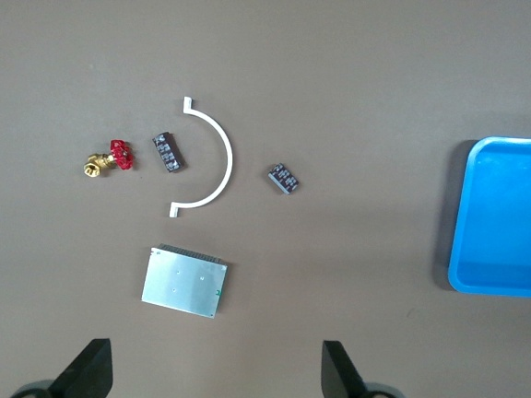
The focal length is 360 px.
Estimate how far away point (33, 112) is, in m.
0.598
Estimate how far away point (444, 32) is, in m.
0.566
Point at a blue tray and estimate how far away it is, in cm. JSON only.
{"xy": [490, 253], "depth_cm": 62.6}
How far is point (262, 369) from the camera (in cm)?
67.3
